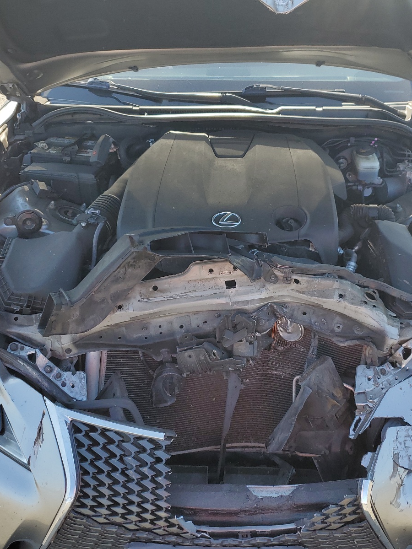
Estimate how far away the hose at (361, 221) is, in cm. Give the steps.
Edge pixels: (338, 237), (393, 213)
Physical size ~ 17.5 cm
Size in the image = sqrt((393 - 338)**2 + (237 - 213)**2) = 60 px
Focal length ~ 550 px
Distance = focal length * physical size / size in the image = 550 * 17.5 / 60 = 160.4 cm
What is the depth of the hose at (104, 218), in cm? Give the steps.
Edge pixels: (131, 167), (91, 269)
Physical size ~ 32.3 cm
Size in the image = sqrt((131 - 91)**2 + (269 - 167)**2) = 110 px
Distance = focal length * physical size / size in the image = 550 * 32.3 / 110 = 161.5 cm
